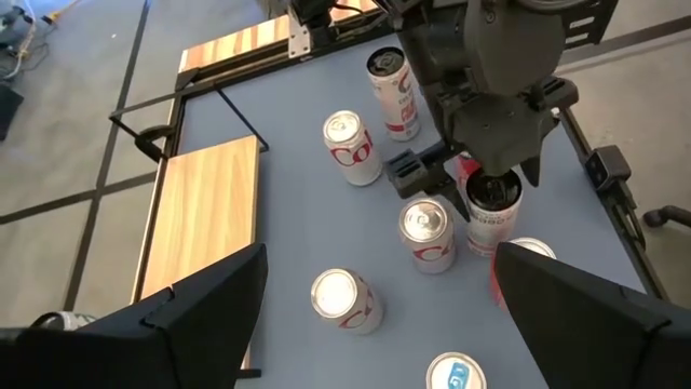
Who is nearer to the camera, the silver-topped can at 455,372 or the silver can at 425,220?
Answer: the silver-topped can
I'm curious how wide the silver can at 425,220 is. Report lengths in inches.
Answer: 2.4 in
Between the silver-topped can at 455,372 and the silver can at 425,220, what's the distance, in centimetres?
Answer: 16.0 cm
